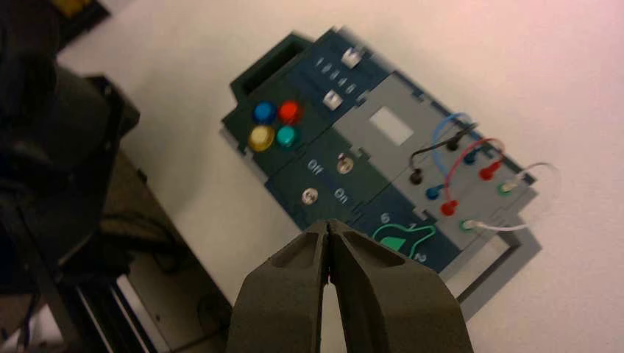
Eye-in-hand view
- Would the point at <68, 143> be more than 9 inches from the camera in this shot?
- yes
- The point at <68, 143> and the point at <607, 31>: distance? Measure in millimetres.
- about 732 millimetres
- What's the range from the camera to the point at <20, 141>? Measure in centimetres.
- about 33.4 centimetres
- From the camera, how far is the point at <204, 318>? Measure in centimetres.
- about 57.5 centimetres
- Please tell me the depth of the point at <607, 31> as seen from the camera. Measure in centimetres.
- about 44.4 centimetres
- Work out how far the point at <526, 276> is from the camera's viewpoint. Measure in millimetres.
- about 375 millimetres
